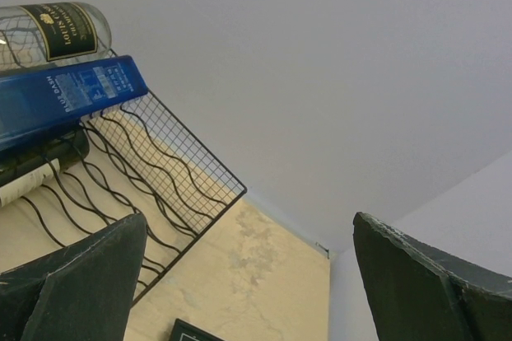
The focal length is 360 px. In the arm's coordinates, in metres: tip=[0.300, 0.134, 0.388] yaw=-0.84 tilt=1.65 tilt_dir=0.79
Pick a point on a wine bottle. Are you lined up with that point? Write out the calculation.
Wine bottle: at (2, 40)
Going straight down, the gripper lands: below the image
Error right in the image ≈ -0.208 m
Error up in the image ≈ 0.291 m
Image right, in the arm's axes = (cos(yaw), sin(yaw)) = (cos(-0.84), sin(-0.84)) = (0.667, -0.745)
Image up, in the arm's axes = (-sin(yaw), cos(yaw)) = (0.745, 0.667)
Move = error right × image right + error up × image up = -0.208 × (0.667, -0.745) + 0.291 × (0.745, 0.667) = (0.078, 0.349) m
Goal = tip + move = (0.300, 0.134) + (0.078, 0.349) = (0.378, 0.483) m
Length of the move = √(0.078² + 0.349²) = 0.358 m
Lined up (within 0.02 m)? 0.358 ≥ 0.02, so no
